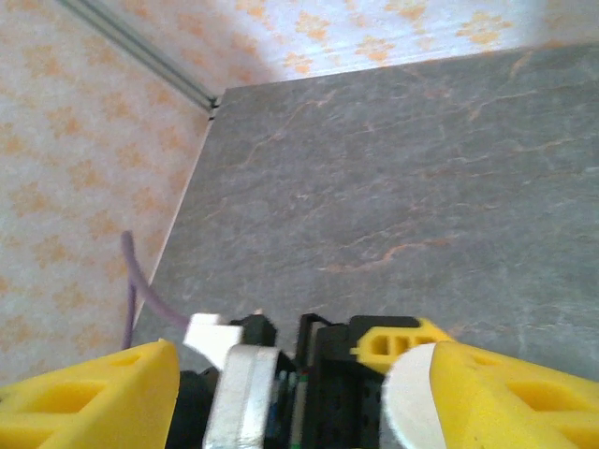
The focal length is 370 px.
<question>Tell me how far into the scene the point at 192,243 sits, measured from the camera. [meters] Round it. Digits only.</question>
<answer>0.66</answer>
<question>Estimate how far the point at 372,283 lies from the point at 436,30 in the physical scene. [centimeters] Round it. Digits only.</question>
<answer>33</answer>
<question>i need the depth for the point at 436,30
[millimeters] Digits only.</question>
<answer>458</answer>
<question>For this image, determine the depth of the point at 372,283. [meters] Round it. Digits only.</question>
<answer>0.45</answer>
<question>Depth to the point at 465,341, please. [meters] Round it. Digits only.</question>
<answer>0.37</answer>
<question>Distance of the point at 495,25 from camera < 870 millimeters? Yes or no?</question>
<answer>yes</answer>
